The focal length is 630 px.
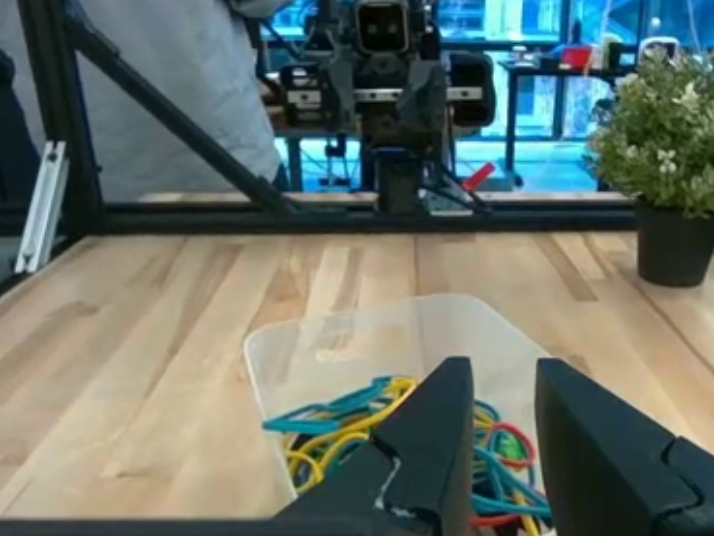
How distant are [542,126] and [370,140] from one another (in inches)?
157.39

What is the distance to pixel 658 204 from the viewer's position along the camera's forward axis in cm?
53.0

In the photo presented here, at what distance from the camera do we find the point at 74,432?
1.347 ft

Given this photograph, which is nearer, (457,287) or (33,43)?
(457,287)

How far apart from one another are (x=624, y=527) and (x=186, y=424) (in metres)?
0.377

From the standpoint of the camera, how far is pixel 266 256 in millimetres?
694

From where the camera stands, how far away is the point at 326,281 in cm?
62.2

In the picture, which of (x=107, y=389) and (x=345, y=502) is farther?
(x=107, y=389)

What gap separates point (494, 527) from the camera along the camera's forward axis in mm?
271

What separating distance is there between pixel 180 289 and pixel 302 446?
1.126ft

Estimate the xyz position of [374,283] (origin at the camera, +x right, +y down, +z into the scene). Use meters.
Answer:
(0.019, 0.015, 0.612)

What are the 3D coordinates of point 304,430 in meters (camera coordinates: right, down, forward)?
(-0.024, 0.079, 0.313)

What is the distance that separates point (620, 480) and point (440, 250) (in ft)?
2.062

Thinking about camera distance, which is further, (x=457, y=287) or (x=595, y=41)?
(x=595, y=41)

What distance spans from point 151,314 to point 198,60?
0.371 meters

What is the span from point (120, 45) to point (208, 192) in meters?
0.201

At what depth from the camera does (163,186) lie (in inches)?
35.34

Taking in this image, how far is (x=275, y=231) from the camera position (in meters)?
0.765

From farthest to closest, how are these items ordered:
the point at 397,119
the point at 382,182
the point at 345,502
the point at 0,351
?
the point at 382,182 → the point at 397,119 → the point at 0,351 → the point at 345,502

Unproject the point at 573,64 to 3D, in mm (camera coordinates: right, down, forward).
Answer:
(1458, -1374, 4107)

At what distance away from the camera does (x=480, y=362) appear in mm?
379

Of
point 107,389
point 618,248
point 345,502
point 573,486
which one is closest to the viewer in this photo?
point 345,502

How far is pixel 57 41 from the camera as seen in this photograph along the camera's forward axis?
700 millimetres
